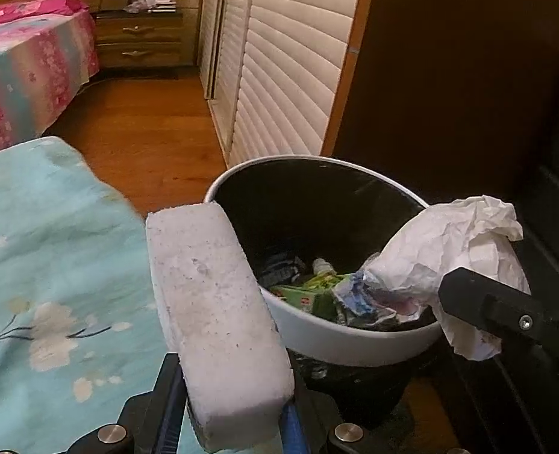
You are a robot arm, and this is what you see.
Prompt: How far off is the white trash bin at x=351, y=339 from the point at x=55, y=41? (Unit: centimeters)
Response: That's roughly 137.4 centimetres.

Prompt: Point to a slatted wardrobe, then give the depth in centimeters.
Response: x=285, y=26, 68.6 centimetres

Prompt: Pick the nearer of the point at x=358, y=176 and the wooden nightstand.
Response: The point at x=358, y=176 is closest.

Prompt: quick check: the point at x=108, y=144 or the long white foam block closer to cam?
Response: The nearer one is the long white foam block.

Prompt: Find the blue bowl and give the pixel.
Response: I don't see a blue bowl.

